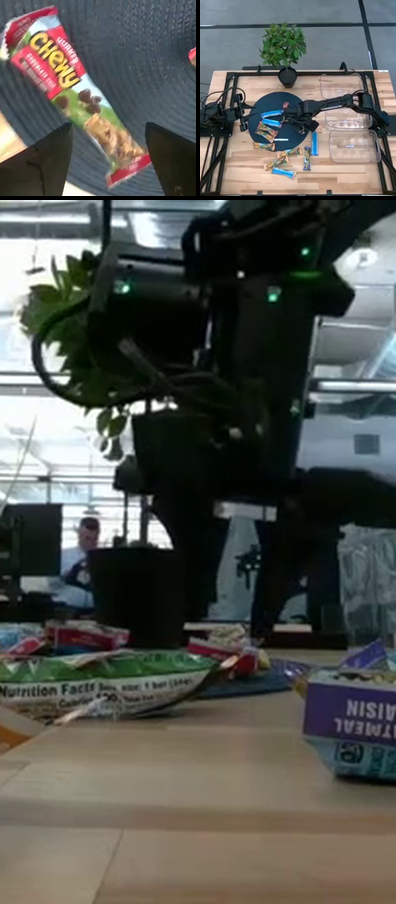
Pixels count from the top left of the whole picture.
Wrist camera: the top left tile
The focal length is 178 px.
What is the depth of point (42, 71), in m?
0.096
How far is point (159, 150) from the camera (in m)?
0.088
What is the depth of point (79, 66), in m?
0.101
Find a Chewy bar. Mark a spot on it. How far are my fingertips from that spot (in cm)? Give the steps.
Where the fingertips would meet: pixel (110, 129), depth ≈ 10.9 cm
Chewy bar: pixel (76, 93), depth ≈ 10.1 cm
Forward = object depth − fingertip depth = 10.1 − 10.9 = -0.8 cm
Right of the fingertips ≈ -2.0 cm
Down from the fingertips ≈ -2.2 cm
Total distance = √(forward² + right² + down²) = √((-0.8)² + (-2.0)² + (-2.2)²) = 3.1 cm
